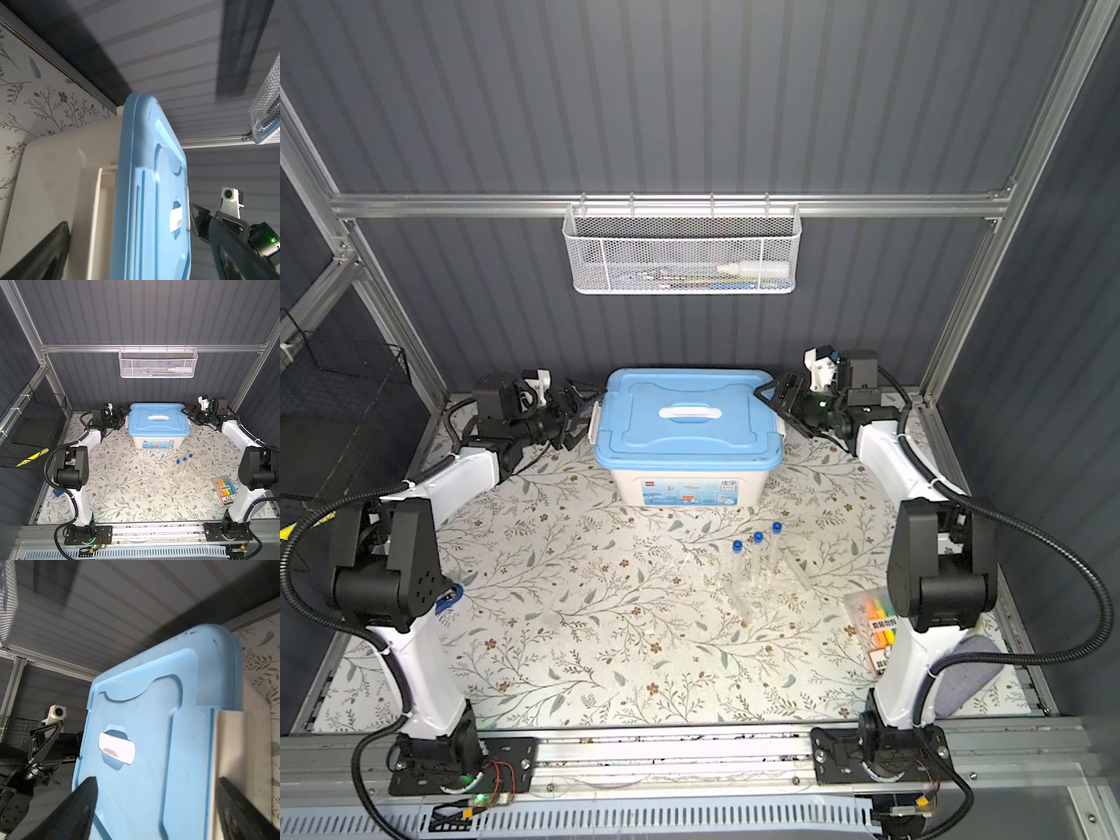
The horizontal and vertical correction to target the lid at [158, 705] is 0 cm to the right and 1 cm up.
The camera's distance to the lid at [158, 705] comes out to 16 cm.
